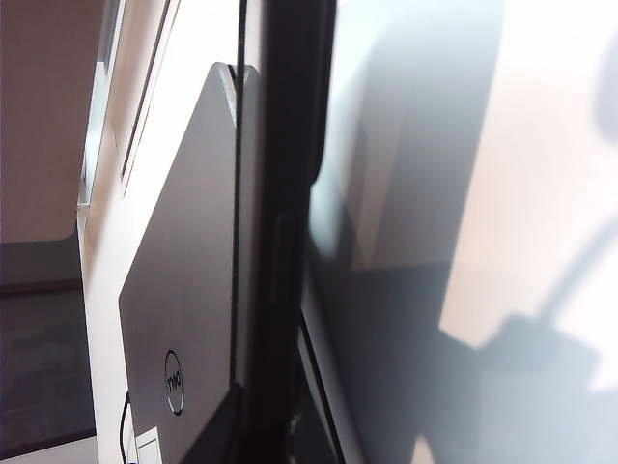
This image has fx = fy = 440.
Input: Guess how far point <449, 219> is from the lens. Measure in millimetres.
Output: 110
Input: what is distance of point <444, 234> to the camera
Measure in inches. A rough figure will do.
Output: 4
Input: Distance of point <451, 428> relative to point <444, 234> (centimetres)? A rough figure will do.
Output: 5
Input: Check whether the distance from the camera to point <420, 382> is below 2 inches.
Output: No
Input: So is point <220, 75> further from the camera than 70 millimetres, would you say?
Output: Yes
